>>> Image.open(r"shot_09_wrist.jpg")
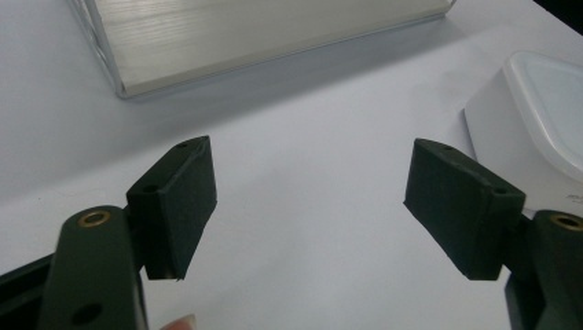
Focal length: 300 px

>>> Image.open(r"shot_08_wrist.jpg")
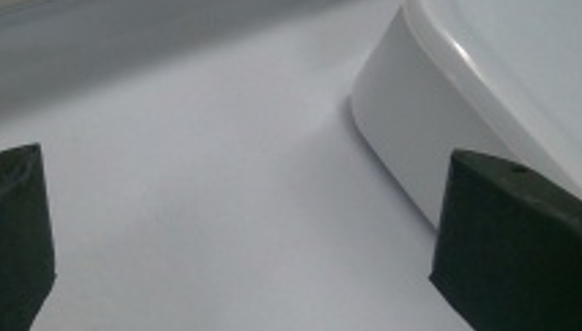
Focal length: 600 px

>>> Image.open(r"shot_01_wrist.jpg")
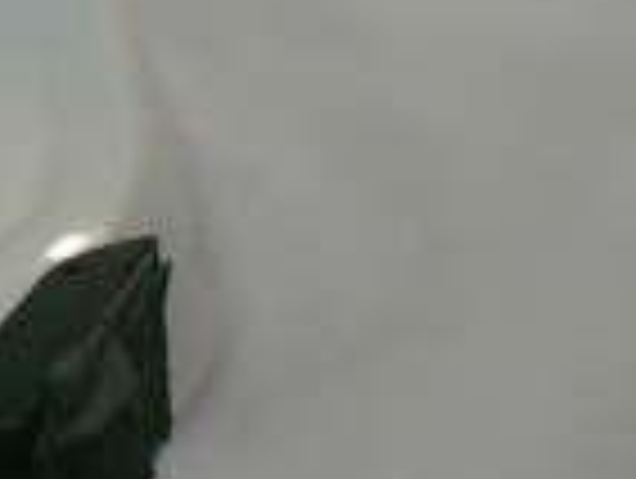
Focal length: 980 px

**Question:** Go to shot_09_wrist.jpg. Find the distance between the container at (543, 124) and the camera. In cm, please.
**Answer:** Looking through the camera, the container at (543, 124) is about 20.1 centimeters away.

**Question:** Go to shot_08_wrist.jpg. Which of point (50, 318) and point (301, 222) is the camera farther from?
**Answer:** In terms of distance to the camera, between point (50, 318) and point (301, 222) the larger belongs to point (301, 222).

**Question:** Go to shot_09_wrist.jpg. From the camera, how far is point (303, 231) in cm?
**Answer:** The camera is separated from point (303, 231) by 19.1 centimeters.

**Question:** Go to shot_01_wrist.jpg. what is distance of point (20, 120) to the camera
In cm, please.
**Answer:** The distance from the camera to point (20, 120) is 15.2 centimeters.

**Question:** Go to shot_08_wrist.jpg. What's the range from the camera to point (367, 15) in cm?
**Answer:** The depth at point (367, 15) is 28.8 centimeters.

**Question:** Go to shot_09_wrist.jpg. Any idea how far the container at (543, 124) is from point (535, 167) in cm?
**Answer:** The estimated distance from point (535, 167) to the container at (543, 124) is 3.0 centimeters.

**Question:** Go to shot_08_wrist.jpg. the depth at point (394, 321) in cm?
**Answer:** The camera sees point (394, 321) at a depth of 20.4 centimeters.

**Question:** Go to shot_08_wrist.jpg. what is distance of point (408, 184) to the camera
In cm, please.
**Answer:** Relative to the camera, point (408, 184) sits at a depth of 22.8 centimeters.

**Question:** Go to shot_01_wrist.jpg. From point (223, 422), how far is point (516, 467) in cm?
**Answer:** The segment joining point (223, 422) and point (516, 467) has a length of 5.6 centimeters.

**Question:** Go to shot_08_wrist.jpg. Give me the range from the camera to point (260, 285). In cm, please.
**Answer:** Measured from the camera, point (260, 285) is 19.3 centimeters away.

